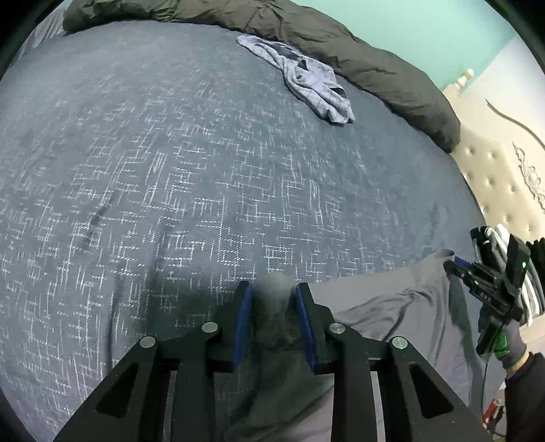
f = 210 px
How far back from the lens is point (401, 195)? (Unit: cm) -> Depth: 30.4 centimeters.
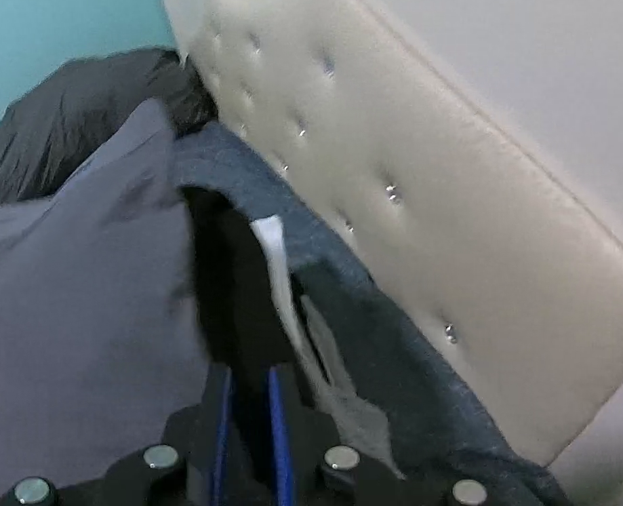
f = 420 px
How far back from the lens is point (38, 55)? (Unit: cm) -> Depth: 89.9 centimeters.
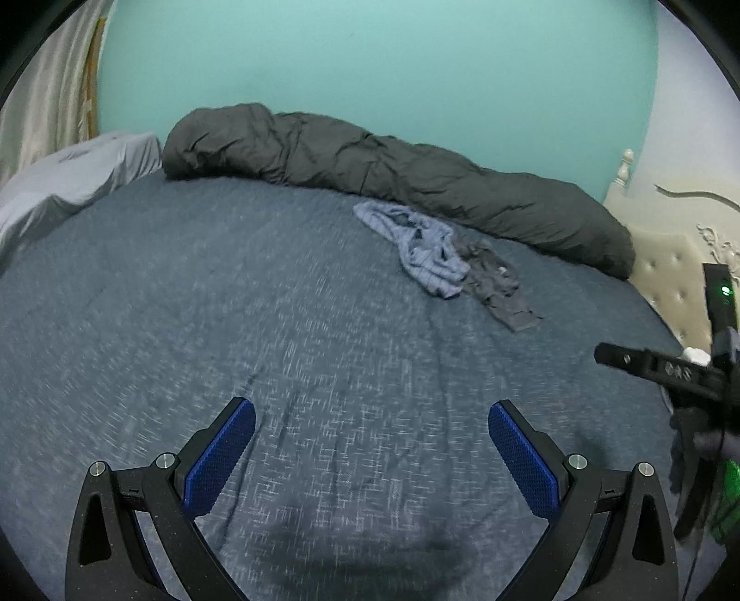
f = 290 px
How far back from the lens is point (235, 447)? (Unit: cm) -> Depth: 9.0 centimeters.
